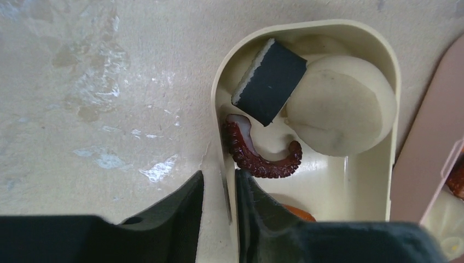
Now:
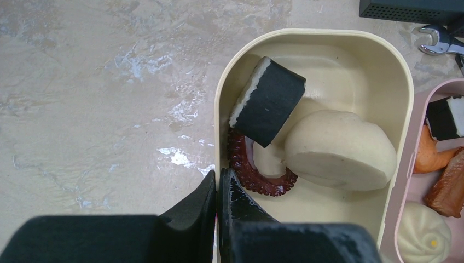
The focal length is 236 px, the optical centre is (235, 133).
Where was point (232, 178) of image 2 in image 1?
on the gripper
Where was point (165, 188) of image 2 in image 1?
[100, 201]
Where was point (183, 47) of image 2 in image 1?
out of view
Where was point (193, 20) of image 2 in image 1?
out of view
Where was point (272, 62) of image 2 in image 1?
moved
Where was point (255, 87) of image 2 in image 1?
moved
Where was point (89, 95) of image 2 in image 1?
out of view
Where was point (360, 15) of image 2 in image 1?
out of view
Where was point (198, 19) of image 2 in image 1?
out of view
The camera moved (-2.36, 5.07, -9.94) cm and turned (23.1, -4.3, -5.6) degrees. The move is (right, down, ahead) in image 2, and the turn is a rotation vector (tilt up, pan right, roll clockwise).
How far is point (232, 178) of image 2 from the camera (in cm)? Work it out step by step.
Match in image 1: it moves with the camera, so can't triangulate
Depth by eye ~ 12.4 cm
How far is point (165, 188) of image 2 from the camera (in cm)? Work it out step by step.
Match in image 1: (100, 201)
Lens distortion: small
Corrected for the turn = (100, 201) rotated by (-23.1, 4.3, 5.6) degrees = (85, 302)
Shift in y = 302 - 188 = 114 px
Pixels from centre = 302 - 133 = 169 px
Depth = (focal length * move down - pixels from centre * move ahead) / shift = (236 * 5.07 - 169 * (-9.94)) / 114 = (1196.52 - (-1679.86)) / 114 = 2876.38 / 114 = 25.2 cm
